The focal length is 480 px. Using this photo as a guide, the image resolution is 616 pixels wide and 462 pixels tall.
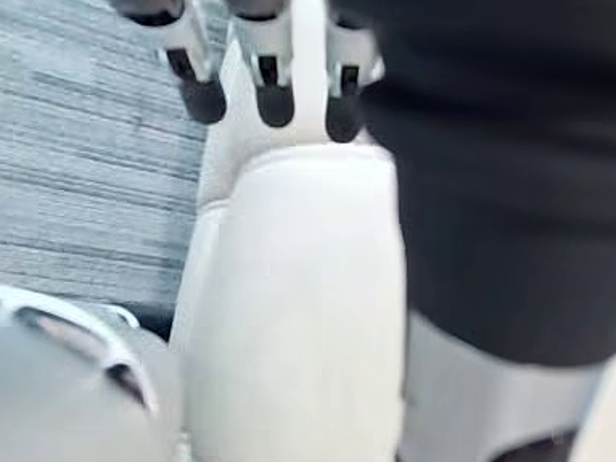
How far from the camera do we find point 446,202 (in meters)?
0.053

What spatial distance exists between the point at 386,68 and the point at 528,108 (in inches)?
0.65

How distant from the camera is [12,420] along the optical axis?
0.170 m

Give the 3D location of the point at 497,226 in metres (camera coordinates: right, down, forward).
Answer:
(0.020, -0.001, 0.050)

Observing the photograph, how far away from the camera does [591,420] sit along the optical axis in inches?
12.05

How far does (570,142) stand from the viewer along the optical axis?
46mm

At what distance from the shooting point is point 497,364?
0.056 meters

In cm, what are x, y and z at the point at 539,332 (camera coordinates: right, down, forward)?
(2.6, 1.1, 5.3)

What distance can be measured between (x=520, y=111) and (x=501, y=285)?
0.019 meters

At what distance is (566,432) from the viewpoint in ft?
0.200

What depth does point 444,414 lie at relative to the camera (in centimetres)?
6.4

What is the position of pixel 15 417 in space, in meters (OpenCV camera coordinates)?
(-0.098, 0.063, 0.172)

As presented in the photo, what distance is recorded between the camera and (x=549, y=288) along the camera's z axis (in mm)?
51

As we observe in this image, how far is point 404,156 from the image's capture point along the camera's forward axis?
5.5cm

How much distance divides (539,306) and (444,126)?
0.88 inches
